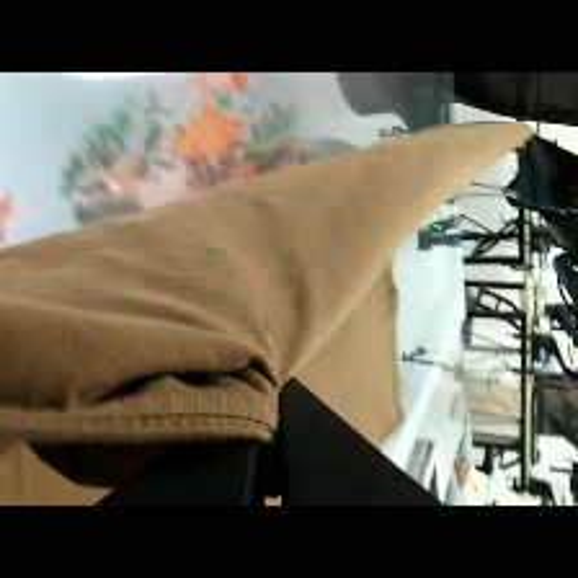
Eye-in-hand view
**Find the distance between the spot at pixel (x=548, y=336) and the spot at pixel (x=437, y=238).
Options: 199cm | 411cm**
199cm

**What's the depth of the spot at pixel (x=125, y=194) in this frame?
Options: 43cm | 30cm | 61cm**
30cm

**Distance of the spot at pixel (x=437, y=238) from the lens?
Options: 53cm | 99cm | 29cm**
99cm

**What distance is the spot at pixel (x=548, y=336) from the camera at?
Options: 1070cm | 271cm | 2126cm | 539cm**
271cm

